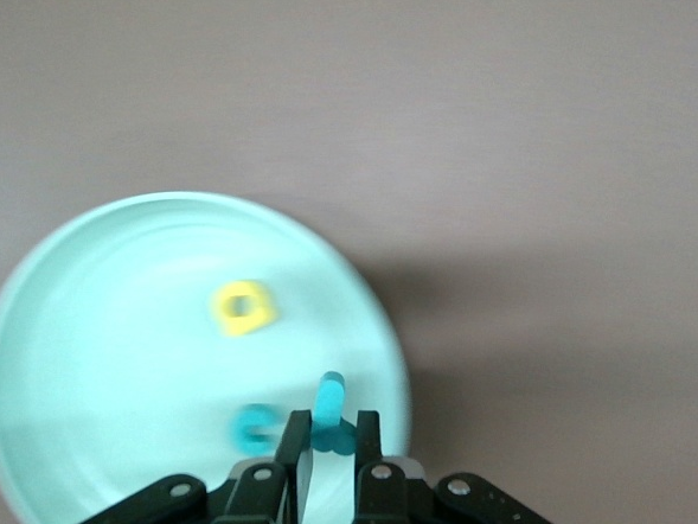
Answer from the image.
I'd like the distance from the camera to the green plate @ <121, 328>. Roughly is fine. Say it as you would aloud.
Nine inches
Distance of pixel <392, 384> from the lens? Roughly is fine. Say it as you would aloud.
Eight inches
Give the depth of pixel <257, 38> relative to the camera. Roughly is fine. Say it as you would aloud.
Nine inches
